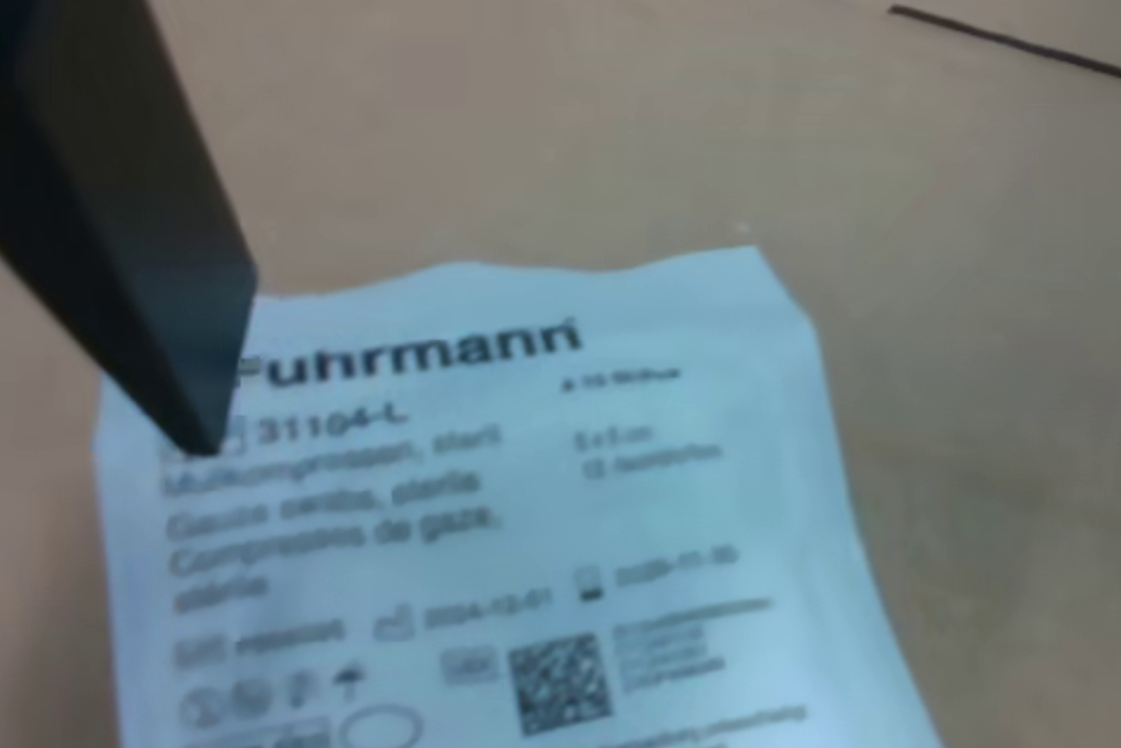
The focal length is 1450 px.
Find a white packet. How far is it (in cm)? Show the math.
Location: (541, 668)
Opposite edges: (117, 680), (887, 620)
Size in the image = sqrt((887 - 117)**2 + (680 - 620)**2) = 772 px
Actual size ~ 7.0 cm
Depth = focal length * actual size / size in the image = 1450 * 7.0 / 772 = 13.1 cm
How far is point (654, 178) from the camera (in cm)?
19.8
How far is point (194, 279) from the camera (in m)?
0.110
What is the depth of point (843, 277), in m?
0.192
